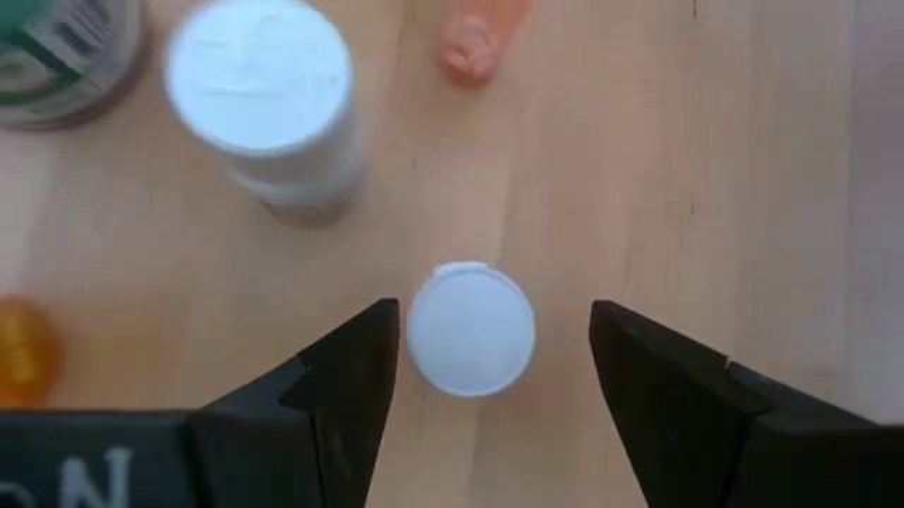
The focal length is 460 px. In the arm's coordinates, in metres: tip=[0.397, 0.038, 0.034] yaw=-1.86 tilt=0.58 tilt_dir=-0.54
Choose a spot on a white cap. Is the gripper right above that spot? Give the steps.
White cap: pixel (469, 315)
Where the gripper would land: (495, 332)
Offset right in the image ≈ -0.011 m
Offset up in the image ≈ 0.002 m
Image right, in the arm's axes = (cos(yaw), sin(yaw)) = (cos(-1.86), sin(-1.86)) = (-0.285, -0.958)
Image up, in the arm's axes = (-sin(yaw), cos(yaw)) = (0.958, -0.285)
Move = offset right * image right + offset up * image up = -0.011 * (-0.285, -0.958) + 0.002 * (0.958, -0.285) = (0.005, 0.010) m
Goal = tip + move = (0.397, 0.038) + (0.005, 0.010) = (0.402, 0.048) m
Length of the move = sqrt(0.005^2 + 0.010^2) = 0.011 m
Lined up (within 0.02 m)? 0.011 < 0.02, so yes
